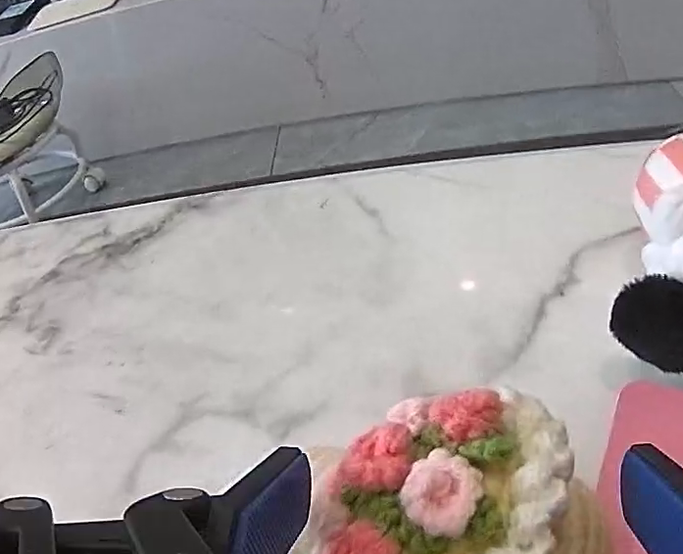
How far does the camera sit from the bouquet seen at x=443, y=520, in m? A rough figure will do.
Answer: ~0.13 m.
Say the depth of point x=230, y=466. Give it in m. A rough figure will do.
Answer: ~0.26 m.
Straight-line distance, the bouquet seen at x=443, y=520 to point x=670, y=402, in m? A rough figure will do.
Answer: ~0.12 m.
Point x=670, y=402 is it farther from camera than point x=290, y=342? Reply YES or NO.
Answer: NO.
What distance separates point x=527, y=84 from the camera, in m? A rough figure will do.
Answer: ~1.37 m.
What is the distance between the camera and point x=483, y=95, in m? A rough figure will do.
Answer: ~1.39 m.
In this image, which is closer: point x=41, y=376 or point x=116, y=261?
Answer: Point x=41, y=376.
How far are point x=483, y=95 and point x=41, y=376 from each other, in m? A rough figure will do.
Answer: ~1.22 m.
